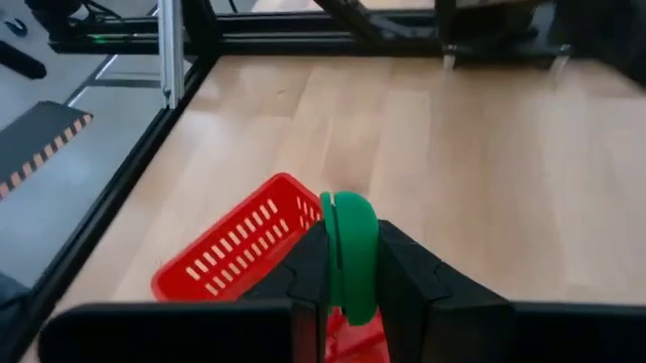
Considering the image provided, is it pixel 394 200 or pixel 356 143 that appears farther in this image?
pixel 356 143

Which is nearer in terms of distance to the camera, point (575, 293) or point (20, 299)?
point (575, 293)

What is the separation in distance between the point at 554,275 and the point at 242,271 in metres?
0.221

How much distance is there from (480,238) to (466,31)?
0.729 feet

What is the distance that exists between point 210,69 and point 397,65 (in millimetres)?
243

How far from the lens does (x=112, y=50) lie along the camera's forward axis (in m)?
0.488

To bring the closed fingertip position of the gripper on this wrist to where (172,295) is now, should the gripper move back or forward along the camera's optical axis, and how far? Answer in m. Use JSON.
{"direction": "forward", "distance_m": 0.096}

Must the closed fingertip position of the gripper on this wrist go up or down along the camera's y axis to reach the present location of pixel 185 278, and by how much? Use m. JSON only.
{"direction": "down", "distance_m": 0.046}

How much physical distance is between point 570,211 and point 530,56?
17.7cm

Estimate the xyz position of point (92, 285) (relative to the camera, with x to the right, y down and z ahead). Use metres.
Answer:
(-0.190, 0.087, 0.269)

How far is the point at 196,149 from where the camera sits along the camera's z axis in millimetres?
346

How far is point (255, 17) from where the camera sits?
1.483ft

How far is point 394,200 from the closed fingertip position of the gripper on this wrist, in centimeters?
17.2

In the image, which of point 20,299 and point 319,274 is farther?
point 20,299

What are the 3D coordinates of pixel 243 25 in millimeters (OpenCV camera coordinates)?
(-108, -216, 453)

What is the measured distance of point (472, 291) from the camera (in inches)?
2.45

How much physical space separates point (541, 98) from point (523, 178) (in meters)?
0.104

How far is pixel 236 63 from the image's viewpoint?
43.1 centimetres

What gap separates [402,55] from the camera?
38.3 centimetres

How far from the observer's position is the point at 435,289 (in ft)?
0.208

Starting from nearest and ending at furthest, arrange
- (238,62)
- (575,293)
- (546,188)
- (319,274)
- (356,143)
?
(319,274) → (575,293) → (546,188) → (356,143) → (238,62)

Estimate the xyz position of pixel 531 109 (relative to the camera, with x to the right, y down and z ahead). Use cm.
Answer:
(20.0, -6.9, 31.0)

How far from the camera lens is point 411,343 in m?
0.070

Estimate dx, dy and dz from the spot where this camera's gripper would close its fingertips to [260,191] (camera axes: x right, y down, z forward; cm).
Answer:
(-5.3, -1.2, 12.0)

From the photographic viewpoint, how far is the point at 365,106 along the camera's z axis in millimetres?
346

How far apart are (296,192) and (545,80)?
0.286m

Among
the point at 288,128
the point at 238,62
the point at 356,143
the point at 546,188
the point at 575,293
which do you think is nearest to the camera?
the point at 575,293
